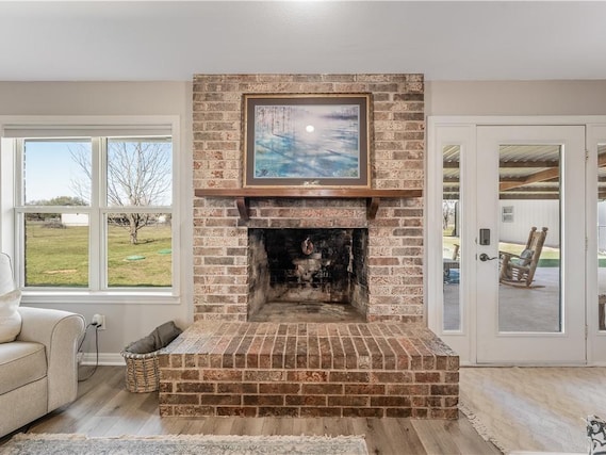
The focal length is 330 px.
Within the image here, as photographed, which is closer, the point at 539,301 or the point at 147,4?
the point at 147,4

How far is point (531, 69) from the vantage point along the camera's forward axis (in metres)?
2.37

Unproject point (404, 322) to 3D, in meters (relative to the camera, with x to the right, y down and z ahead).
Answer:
(0.77, 0.72, 2.50)

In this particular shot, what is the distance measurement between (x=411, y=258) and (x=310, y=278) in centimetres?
98

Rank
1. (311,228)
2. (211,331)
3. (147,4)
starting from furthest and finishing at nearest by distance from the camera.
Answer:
(311,228) → (211,331) → (147,4)

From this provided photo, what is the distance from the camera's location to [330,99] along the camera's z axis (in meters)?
2.48

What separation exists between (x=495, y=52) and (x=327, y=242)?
1874 mm

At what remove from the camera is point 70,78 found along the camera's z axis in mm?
2590

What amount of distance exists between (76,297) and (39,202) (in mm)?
889

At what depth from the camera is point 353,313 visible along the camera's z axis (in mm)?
2724

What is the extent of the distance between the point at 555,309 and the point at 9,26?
4.15 meters

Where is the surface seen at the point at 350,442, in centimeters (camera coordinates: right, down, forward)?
(25, 110, 169)

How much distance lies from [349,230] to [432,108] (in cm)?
120

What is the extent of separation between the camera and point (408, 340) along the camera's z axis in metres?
2.16

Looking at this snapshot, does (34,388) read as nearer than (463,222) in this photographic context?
Yes

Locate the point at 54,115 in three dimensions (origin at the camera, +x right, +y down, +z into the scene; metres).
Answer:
(-1.96, -0.88, 2.65)

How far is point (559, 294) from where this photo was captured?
2.63 meters

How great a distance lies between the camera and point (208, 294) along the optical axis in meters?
2.54

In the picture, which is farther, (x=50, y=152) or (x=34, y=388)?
(x=50, y=152)

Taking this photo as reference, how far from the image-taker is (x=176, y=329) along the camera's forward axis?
2.58 metres

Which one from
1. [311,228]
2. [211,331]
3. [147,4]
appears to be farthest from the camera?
[311,228]

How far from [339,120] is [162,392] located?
7.02ft

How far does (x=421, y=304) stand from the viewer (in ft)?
8.19
